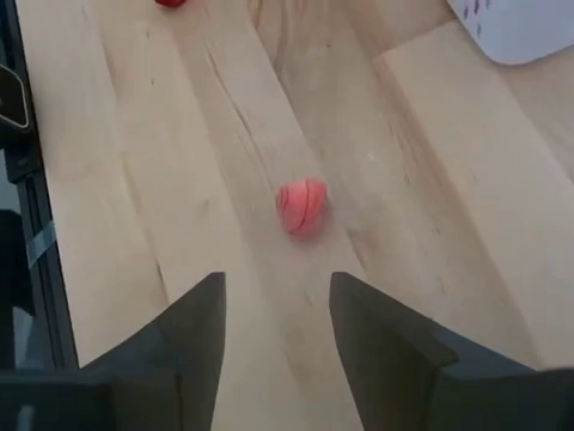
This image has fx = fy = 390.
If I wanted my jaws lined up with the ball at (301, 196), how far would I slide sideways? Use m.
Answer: 0.014m to the right
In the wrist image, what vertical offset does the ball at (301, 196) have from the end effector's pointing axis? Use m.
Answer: 0.003m up
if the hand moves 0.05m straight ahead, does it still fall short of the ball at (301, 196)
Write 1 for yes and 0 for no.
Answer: 1
